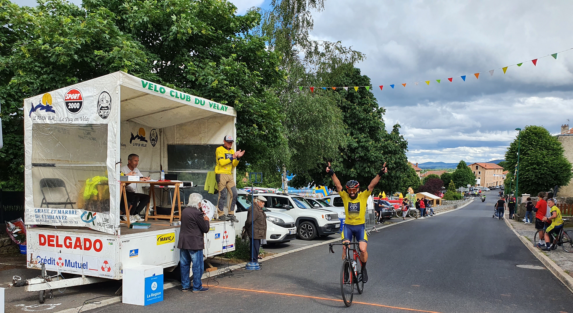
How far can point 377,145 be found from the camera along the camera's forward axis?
2539cm

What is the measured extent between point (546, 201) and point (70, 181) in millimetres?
14238

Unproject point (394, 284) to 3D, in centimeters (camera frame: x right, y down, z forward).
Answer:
(206, 246, 793)

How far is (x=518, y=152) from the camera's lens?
41000mm

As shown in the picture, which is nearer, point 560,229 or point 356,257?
point 356,257

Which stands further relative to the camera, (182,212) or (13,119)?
(13,119)

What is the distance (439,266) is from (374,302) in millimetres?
4284

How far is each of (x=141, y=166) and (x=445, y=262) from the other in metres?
8.26

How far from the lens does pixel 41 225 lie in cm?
719

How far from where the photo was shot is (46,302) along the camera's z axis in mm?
6266

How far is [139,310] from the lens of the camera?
19.6 ft

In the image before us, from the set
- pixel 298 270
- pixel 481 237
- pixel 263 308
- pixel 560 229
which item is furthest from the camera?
pixel 481 237

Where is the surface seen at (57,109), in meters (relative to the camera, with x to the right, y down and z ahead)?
(-3.83, -0.79, 6.92)

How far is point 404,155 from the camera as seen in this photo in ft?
86.5

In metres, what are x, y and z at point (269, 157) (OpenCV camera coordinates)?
(-0.63, 0.05, 15.27)

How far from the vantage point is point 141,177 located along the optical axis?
26.8ft

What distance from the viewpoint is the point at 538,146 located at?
153 feet

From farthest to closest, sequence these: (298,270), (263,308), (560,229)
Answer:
(560,229) → (298,270) → (263,308)

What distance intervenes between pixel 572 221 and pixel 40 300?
26410 mm

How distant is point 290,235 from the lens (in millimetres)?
13156

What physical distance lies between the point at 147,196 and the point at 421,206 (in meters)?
31.0

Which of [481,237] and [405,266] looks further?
[481,237]

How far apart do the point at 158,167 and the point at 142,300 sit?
199 inches
